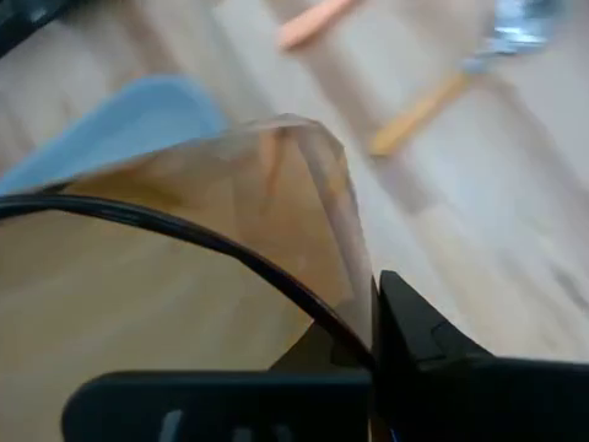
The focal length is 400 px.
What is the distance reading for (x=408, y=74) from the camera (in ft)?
1.118

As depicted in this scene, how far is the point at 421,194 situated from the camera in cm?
32.8

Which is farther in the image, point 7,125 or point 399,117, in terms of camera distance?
point 7,125

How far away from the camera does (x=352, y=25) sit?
1.173 feet

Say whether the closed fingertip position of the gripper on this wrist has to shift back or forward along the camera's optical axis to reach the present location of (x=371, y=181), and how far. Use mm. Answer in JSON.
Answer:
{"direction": "forward", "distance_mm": 233}

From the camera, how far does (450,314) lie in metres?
0.314

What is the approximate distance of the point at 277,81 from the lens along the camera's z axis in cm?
37.1

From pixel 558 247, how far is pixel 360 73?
8.69 inches

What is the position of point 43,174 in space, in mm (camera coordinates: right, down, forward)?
(-251, -46, 417)

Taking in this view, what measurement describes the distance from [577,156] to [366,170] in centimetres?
16.8

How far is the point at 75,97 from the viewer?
16.81 inches

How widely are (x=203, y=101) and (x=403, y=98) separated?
7.34 inches

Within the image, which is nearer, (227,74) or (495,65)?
(495,65)

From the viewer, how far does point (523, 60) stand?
1.037 ft

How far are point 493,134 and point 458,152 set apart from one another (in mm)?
32

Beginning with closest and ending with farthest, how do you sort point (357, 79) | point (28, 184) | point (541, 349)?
1. point (541, 349)
2. point (357, 79)
3. point (28, 184)

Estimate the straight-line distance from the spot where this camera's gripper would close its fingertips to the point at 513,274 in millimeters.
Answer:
252

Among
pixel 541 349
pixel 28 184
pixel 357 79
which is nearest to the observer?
pixel 541 349

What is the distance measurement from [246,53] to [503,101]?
0.237m

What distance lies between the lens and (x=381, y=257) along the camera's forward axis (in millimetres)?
333

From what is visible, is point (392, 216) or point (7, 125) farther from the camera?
point (7, 125)

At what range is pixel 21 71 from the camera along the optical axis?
44.9 centimetres

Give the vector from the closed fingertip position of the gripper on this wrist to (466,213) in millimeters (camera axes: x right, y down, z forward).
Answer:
(124, -26, 210)

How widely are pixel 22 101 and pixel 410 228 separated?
426mm

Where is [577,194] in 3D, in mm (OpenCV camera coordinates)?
(224, -21, 297)

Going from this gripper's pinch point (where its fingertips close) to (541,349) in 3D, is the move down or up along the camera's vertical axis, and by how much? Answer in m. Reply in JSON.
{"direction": "down", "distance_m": 0.081}

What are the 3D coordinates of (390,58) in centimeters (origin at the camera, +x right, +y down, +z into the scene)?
(8.6, -14.4, 34.6)
